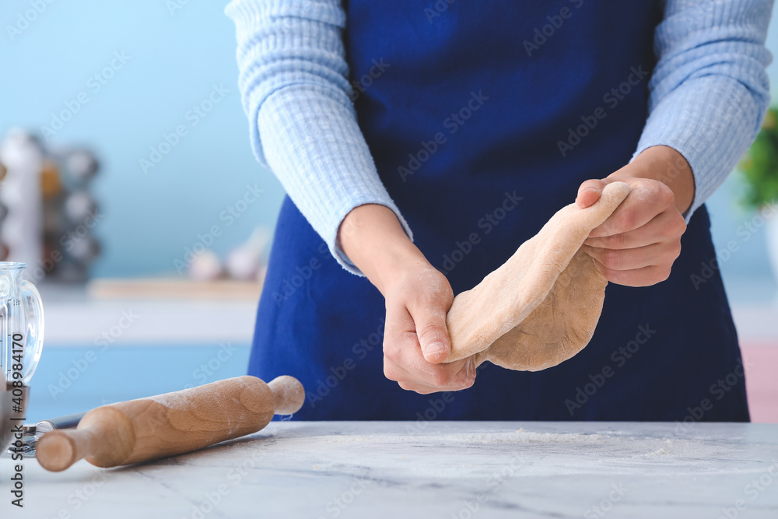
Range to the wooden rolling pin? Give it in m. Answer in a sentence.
Its depth is about 1.04 m.

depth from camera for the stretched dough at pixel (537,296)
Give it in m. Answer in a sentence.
The stretched dough at pixel (537,296) sits about 1.04 m away.

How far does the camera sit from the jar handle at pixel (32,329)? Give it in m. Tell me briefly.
1.09 m, roughly.

